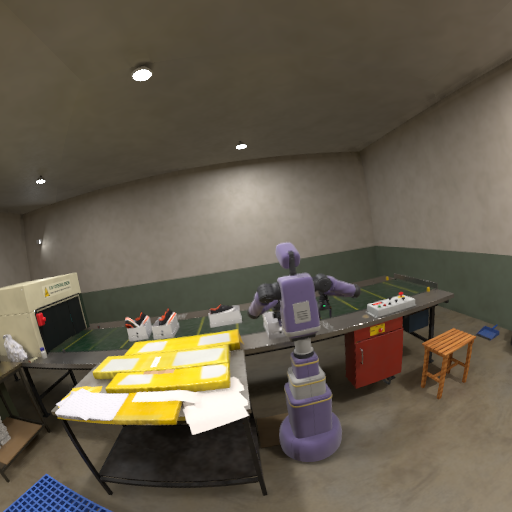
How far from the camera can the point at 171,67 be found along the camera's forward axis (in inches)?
65.42

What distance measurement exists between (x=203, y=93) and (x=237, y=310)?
2.13m

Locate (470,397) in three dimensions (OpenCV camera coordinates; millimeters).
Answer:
(1722, 1136, 1340)

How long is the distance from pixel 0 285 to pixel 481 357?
7782 mm

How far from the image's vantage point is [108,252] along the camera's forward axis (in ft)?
15.44

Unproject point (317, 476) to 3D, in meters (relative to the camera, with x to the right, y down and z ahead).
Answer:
(0.379, 1.359, 1.152)

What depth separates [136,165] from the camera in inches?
152.48

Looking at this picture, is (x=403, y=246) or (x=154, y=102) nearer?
(x=154, y=102)

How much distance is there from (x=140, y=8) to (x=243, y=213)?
406.1 cm

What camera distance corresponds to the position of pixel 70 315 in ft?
8.07

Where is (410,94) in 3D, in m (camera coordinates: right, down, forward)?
(1.941, -2.029, 2.392)

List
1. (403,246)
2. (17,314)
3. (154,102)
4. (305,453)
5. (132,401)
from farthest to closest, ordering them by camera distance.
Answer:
(403,246) > (154,102) > (17,314) > (305,453) > (132,401)

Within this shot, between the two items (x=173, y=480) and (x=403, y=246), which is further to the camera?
(x=403, y=246)

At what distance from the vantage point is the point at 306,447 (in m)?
1.28

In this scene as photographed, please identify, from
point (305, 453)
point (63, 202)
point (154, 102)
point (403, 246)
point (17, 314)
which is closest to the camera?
point (305, 453)

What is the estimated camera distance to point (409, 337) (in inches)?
105.56

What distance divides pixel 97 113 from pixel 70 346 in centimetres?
231.3

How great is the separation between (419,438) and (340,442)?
22.30 inches

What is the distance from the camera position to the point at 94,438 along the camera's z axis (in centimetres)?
155.5

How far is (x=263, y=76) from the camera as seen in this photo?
205.2 cm

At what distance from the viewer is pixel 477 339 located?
207.1 cm

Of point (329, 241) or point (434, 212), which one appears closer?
point (434, 212)

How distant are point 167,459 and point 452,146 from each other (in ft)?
14.41
